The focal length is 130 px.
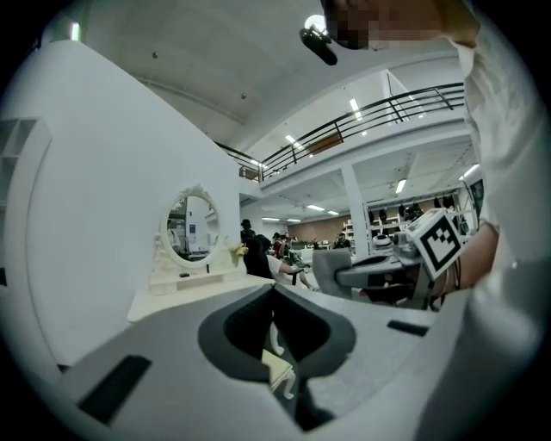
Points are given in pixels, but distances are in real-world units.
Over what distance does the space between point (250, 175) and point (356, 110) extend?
3299 millimetres

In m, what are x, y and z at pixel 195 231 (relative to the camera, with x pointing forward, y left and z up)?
(1.043, 0.703, -0.089)

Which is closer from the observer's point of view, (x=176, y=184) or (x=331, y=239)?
(x=176, y=184)

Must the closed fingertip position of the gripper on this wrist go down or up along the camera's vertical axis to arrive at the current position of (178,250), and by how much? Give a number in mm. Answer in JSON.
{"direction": "down", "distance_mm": 181}

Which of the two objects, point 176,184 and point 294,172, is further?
point 294,172

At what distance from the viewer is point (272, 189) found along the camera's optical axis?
3.616 metres

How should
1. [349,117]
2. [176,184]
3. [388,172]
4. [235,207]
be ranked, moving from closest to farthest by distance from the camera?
[176,184]
[235,207]
[349,117]
[388,172]

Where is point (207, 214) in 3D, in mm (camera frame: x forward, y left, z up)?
(1143, 636, 68)

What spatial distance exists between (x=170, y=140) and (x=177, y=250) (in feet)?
3.289

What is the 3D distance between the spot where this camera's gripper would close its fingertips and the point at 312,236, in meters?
6.262

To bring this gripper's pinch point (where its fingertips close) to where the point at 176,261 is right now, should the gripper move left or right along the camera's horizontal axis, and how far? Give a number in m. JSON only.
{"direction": "left", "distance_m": 0.767}

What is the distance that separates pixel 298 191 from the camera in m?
4.152

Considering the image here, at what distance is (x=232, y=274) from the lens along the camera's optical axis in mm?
1055

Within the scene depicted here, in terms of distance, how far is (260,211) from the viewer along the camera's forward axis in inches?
205.96

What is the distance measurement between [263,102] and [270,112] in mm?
591

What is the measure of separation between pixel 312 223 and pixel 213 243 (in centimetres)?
555.8

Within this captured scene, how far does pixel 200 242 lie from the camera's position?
1054 millimetres

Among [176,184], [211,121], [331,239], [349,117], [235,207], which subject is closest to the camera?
[176,184]

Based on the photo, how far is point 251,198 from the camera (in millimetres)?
3872

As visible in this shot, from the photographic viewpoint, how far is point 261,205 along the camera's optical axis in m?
4.962

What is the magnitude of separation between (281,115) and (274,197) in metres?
2.705

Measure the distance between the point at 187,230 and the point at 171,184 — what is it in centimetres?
41.1

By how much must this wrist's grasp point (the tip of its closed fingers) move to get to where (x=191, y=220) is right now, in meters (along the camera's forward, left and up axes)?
(0.923, 0.740, 0.063)

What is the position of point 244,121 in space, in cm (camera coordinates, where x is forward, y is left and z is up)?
(434.0, 117.3, 398.8)

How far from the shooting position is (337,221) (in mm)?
6126

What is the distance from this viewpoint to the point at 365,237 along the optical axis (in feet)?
6.543
